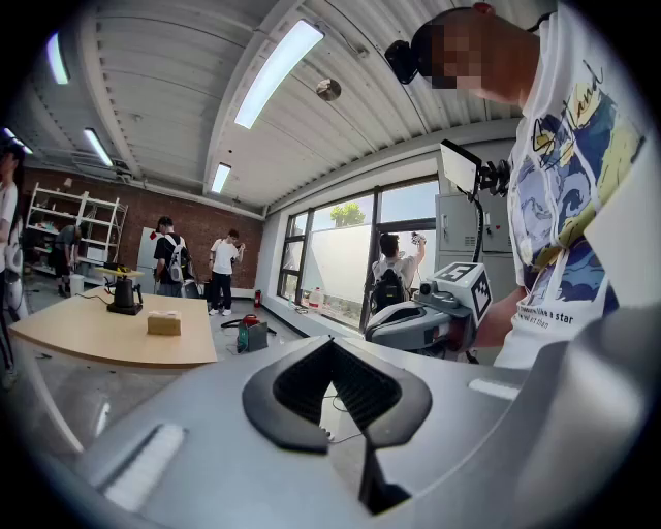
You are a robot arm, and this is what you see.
**Question:** Distance of the surface at 376,239 from the lens?
A: 18.7 meters
B: 4.5 meters
C: 2.2 meters
D: 9.2 meters
**Answer:** C

**Question:** Which is closer to where the photo was taken from, the surface at 240,192 or the surface at 390,250?
A: the surface at 240,192
B: the surface at 390,250
**Answer:** B

**Question:** The surface at 366,201 vs the surface at 294,297: is the first one nearer the camera?
A: No
B: Yes
**Answer:** B

**Question:** How far into the scene is the surface at 323,204, counting from the camera?
A: 3.2 meters
B: 2.1 meters
**Answer:** A

**Question:** Depth of the surface at 317,327 from the viewer?
A: 7.1 meters
B: 2.4 meters
C: 4.1 meters
D: 1.4 meters
**Answer:** B

